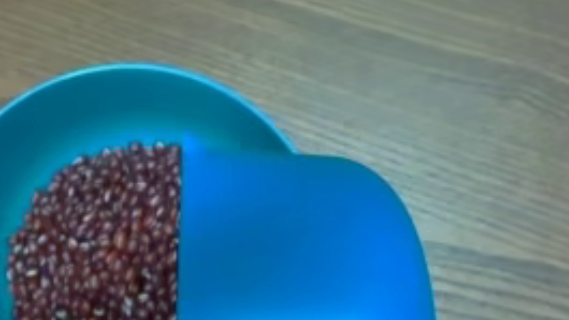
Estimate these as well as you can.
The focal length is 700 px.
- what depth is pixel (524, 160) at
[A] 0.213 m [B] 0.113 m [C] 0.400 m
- [C] 0.400 m
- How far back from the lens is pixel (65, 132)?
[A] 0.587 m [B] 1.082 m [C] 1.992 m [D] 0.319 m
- [D] 0.319 m
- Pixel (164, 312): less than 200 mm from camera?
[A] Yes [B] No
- [B] No
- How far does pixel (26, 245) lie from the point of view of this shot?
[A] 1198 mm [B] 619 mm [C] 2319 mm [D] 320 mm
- [D] 320 mm
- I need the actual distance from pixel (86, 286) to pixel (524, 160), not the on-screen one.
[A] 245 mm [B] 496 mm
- [A] 245 mm
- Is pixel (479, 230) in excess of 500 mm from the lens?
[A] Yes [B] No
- [B] No
